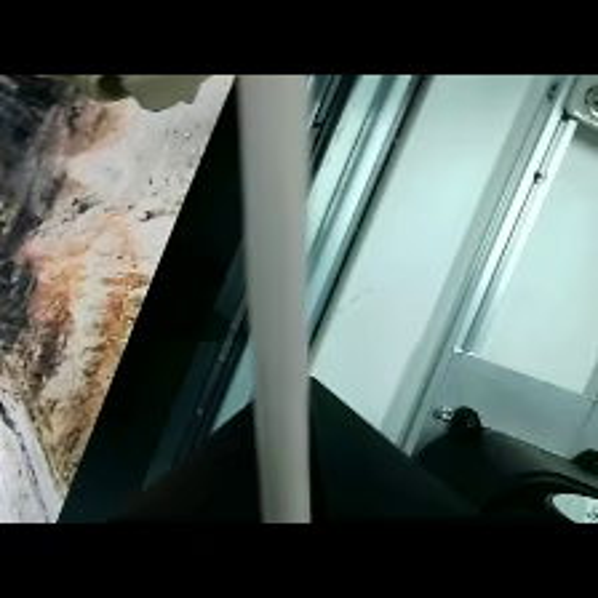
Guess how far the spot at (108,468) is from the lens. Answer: 0.373 meters
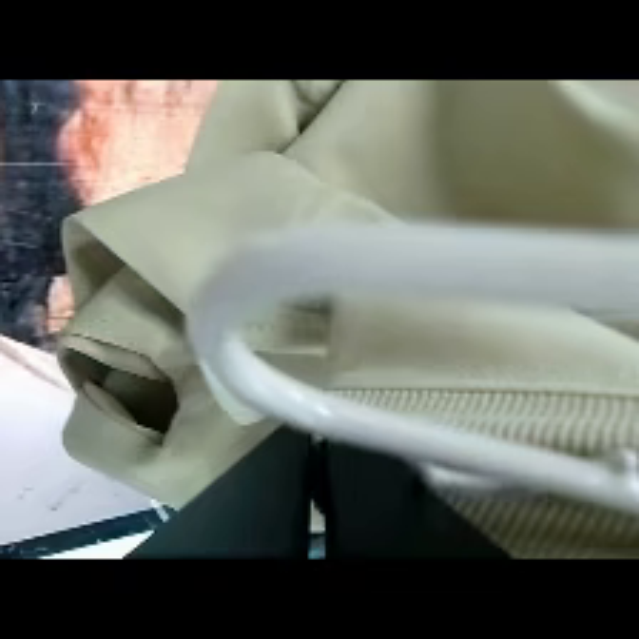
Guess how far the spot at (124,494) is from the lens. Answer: 0.304 meters
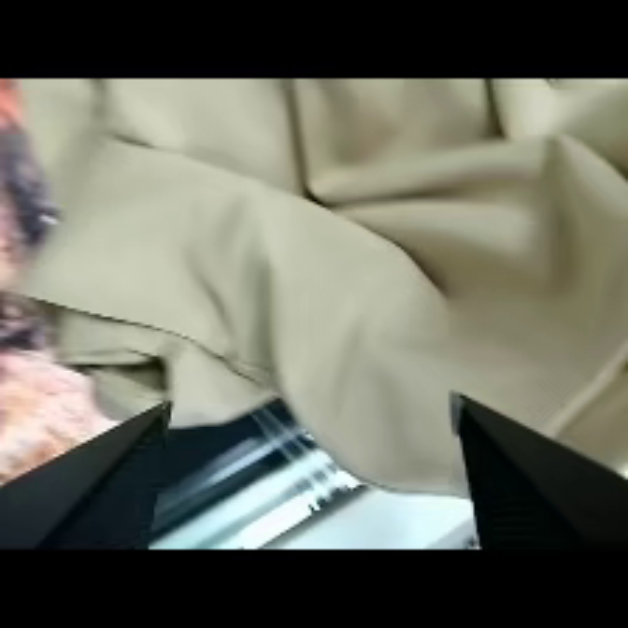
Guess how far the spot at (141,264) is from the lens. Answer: 0.365 meters
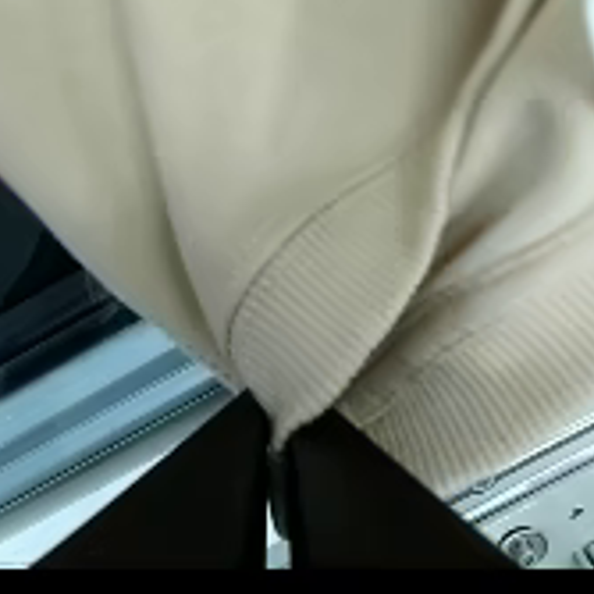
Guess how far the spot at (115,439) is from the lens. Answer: 0.283 meters
